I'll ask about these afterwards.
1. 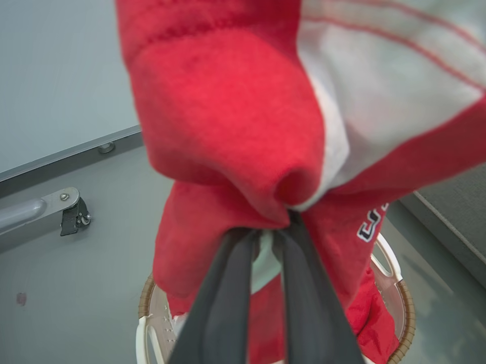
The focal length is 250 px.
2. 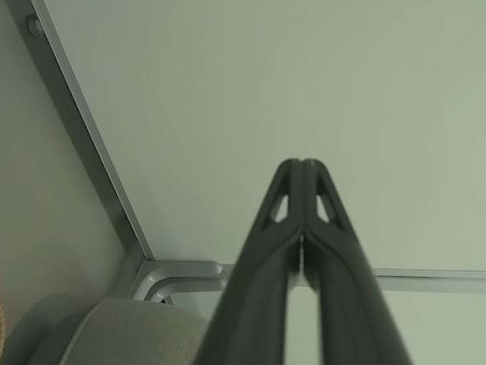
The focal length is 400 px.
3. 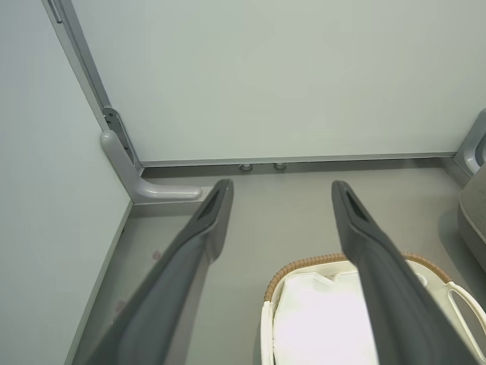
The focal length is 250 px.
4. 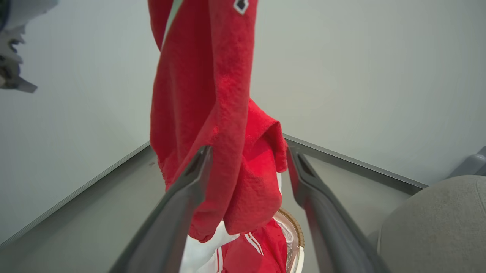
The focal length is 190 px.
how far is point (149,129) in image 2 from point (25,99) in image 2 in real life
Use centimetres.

19.8 centimetres or so.

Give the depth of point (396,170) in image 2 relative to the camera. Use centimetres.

Looks like 66.2 centimetres.

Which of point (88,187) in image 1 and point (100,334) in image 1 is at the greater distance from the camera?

Point (88,187) in image 1 is further.

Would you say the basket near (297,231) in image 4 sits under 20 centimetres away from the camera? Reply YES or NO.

NO.

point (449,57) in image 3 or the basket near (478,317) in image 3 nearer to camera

The basket near (478,317) in image 3 is closer to the camera.

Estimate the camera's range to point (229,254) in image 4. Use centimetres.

36.7 centimetres or so.

